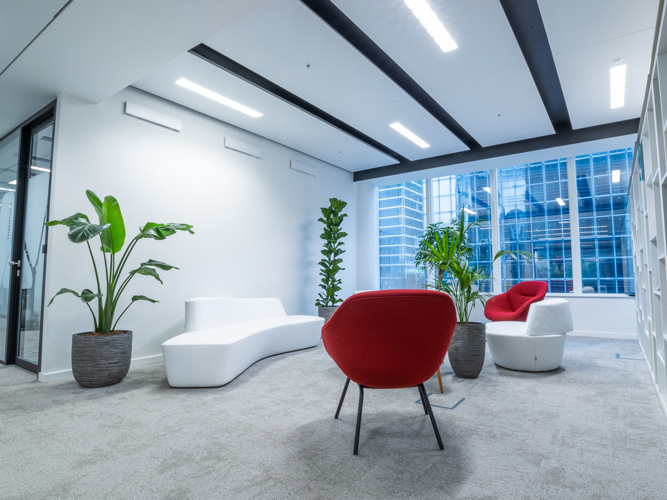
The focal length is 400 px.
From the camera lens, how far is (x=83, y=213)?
3949 millimetres

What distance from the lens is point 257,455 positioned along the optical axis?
2.06 meters

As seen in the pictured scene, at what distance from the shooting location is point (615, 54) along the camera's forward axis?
3.96m

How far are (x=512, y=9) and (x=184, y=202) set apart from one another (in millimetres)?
3940

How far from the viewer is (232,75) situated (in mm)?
4167

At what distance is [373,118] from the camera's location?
5.47 metres

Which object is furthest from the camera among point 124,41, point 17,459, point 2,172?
point 2,172

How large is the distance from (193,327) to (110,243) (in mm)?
1301

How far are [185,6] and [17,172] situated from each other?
125 inches

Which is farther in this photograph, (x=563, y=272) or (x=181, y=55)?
(x=563, y=272)

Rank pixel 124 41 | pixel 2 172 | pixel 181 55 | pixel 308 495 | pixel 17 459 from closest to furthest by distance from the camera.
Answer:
pixel 308 495, pixel 17 459, pixel 124 41, pixel 181 55, pixel 2 172

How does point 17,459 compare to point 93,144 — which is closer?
point 17,459

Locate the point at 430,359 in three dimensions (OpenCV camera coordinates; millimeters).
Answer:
(521, 593, 2160)

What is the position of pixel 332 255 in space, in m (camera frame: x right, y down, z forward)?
(-0.03, 0.11, 7.46)

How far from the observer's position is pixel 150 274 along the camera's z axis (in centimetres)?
361

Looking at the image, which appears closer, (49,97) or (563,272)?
(49,97)

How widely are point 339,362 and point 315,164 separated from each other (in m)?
5.36

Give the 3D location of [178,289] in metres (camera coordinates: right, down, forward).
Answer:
(-1.87, 0.48, 4.71)

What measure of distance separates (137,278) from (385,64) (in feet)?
11.6

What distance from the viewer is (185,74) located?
163 inches

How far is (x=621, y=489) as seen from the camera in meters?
1.77

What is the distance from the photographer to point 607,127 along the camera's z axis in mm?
5754

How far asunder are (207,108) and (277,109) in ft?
2.89
